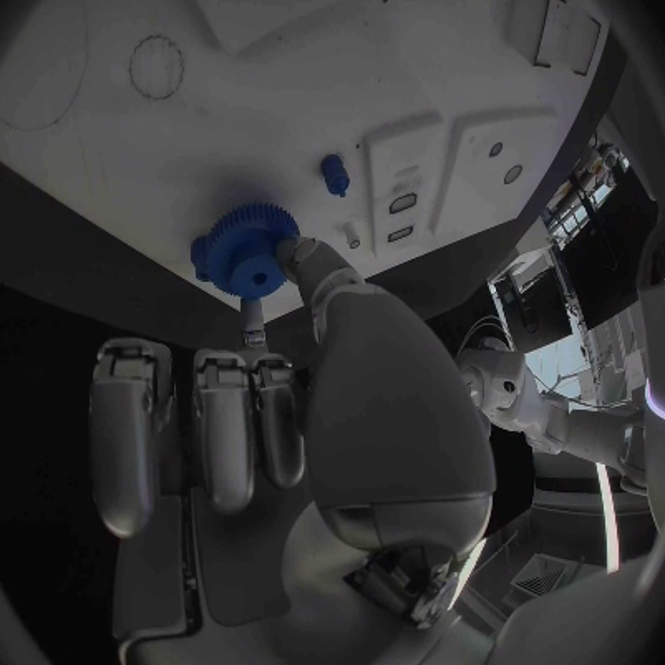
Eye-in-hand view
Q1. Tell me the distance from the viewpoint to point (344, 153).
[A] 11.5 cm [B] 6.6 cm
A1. A

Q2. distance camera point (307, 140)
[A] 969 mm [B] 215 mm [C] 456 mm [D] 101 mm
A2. D

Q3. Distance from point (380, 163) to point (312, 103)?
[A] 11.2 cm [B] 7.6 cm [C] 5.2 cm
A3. C

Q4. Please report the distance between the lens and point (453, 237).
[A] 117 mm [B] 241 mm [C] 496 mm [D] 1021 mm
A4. B

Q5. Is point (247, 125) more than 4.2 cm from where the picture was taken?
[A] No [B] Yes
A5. B

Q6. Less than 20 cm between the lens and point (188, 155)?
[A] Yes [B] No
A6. A

